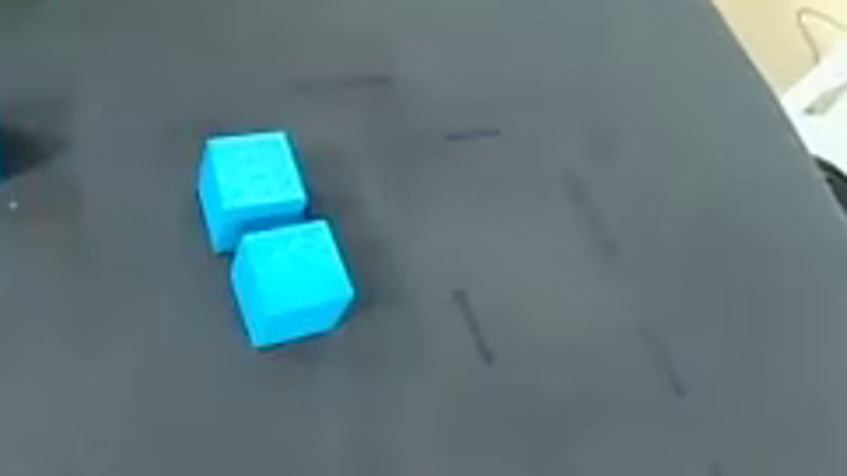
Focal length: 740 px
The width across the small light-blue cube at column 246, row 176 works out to 3.4 centimeters.
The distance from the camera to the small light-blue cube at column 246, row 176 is 24.1 centimeters.
